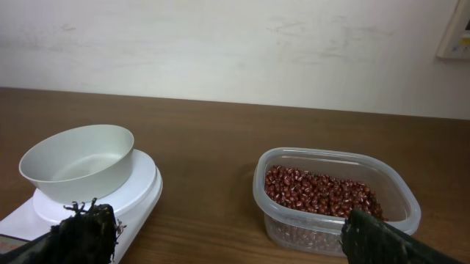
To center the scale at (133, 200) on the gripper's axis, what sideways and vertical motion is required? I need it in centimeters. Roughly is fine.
left 12 centimeters, down 12 centimeters
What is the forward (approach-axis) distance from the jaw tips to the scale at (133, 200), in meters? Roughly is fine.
roughly 0.15 meters
